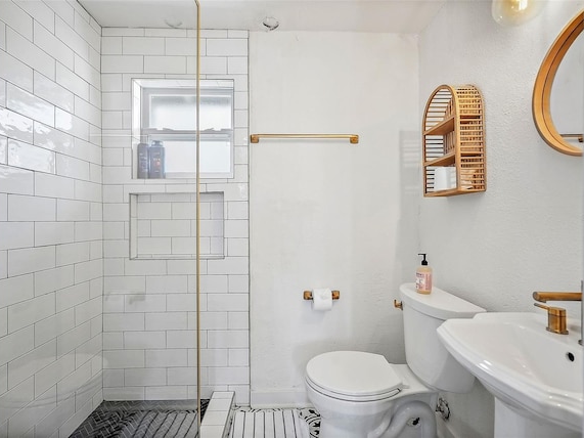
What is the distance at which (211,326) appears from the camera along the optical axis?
1.88 meters

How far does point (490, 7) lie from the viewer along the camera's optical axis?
1.29 meters

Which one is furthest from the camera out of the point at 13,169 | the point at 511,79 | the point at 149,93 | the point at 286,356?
the point at 286,356

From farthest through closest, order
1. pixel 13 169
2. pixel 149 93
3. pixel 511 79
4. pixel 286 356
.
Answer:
pixel 286 356 > pixel 149 93 > pixel 511 79 > pixel 13 169

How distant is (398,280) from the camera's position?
1934 mm

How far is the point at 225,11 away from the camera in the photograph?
1.71 metres

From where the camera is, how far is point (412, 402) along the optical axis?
144cm

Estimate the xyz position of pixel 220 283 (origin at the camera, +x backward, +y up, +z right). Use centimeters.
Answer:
(-188, -38, -41)

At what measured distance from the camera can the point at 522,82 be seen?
1.11 metres

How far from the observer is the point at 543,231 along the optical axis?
104 centimetres

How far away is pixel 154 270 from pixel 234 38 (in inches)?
53.9

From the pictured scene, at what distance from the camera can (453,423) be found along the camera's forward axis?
1558mm

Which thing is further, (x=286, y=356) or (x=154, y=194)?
(x=286, y=356)

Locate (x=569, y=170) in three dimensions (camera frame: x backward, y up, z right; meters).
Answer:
(-0.94, 0.14, 0.80)

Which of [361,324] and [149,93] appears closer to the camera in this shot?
[149,93]

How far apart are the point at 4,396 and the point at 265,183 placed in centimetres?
138

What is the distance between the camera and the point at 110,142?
131 centimetres

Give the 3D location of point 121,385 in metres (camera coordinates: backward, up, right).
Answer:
(-1.36, -0.69, -0.71)

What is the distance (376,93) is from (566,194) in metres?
1.21

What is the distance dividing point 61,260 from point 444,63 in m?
1.87

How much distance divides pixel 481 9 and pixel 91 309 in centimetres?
196

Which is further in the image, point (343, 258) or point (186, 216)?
point (343, 258)

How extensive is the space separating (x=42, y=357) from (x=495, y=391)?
4.19 feet
